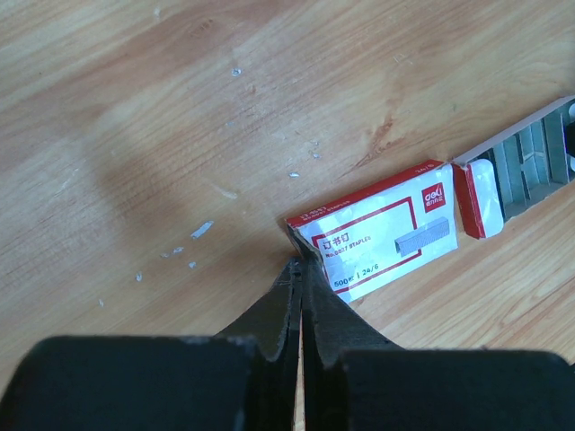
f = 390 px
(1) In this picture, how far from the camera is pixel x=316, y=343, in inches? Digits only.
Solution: 2.9
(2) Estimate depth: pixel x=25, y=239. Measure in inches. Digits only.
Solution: 4.7
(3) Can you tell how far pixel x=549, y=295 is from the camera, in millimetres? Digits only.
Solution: 212
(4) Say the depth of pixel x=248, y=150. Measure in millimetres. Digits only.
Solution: 134
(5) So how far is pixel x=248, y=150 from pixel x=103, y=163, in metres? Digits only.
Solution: 0.045
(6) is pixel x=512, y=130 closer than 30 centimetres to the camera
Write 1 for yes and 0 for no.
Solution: 1
